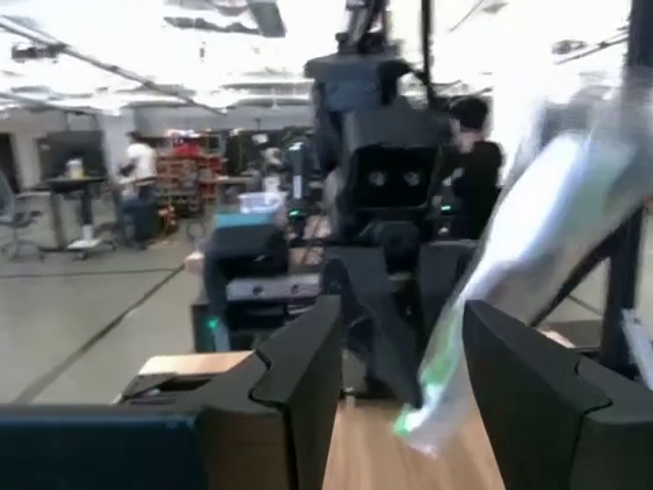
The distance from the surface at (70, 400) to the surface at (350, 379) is 7.3ft.
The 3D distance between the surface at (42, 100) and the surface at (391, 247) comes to 20.0ft.
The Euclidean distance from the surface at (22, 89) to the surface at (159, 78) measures 4.8ft.
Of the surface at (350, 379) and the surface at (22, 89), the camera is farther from the surface at (22, 89).
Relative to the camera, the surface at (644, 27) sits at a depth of 1.8ft.
